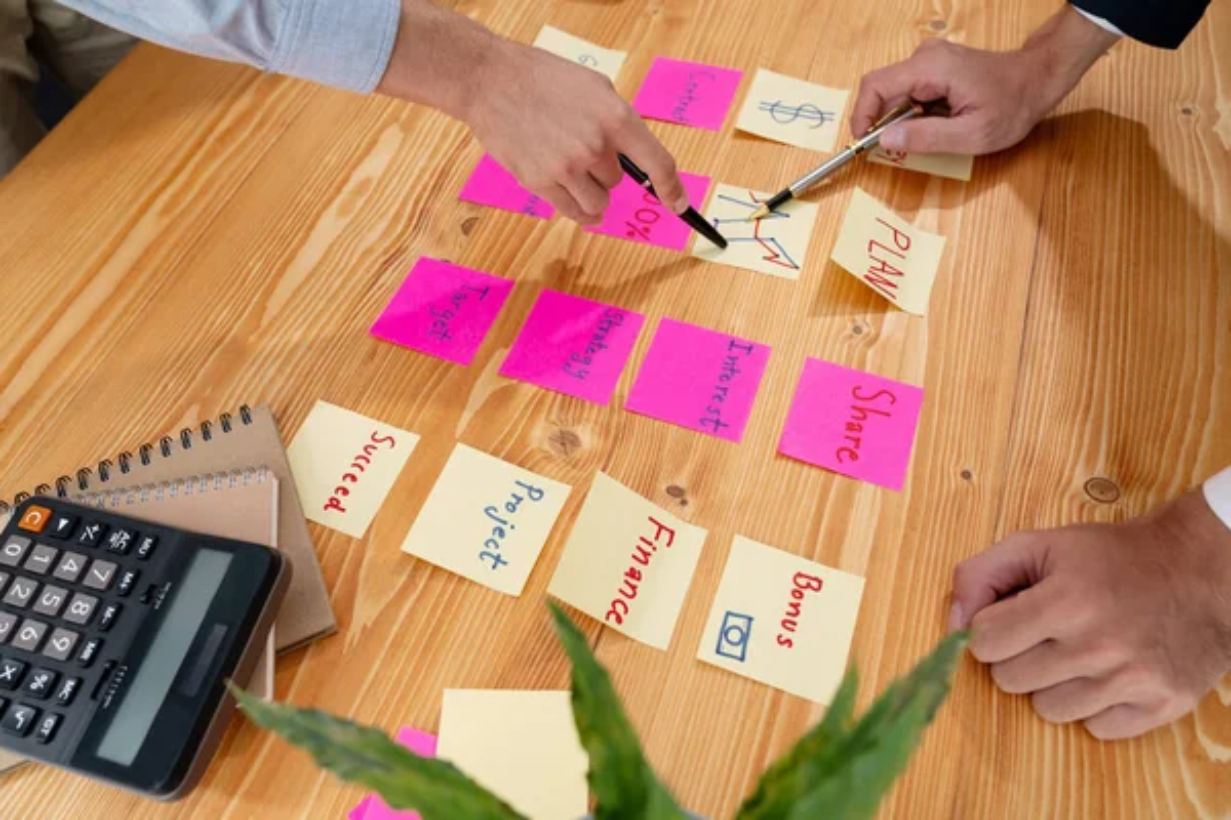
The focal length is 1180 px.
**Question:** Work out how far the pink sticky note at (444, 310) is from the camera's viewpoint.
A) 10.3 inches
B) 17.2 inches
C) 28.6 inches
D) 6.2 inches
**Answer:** C)

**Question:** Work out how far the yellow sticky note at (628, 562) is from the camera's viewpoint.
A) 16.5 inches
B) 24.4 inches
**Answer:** B)

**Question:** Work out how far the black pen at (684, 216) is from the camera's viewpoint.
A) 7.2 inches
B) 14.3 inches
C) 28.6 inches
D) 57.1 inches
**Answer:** C)

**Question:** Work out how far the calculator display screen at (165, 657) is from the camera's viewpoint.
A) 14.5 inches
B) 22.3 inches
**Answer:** B)

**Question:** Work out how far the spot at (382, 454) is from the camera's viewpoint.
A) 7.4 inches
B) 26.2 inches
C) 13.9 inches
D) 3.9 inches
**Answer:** B)

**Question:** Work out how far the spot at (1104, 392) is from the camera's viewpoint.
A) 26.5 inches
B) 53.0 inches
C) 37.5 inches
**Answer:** A)

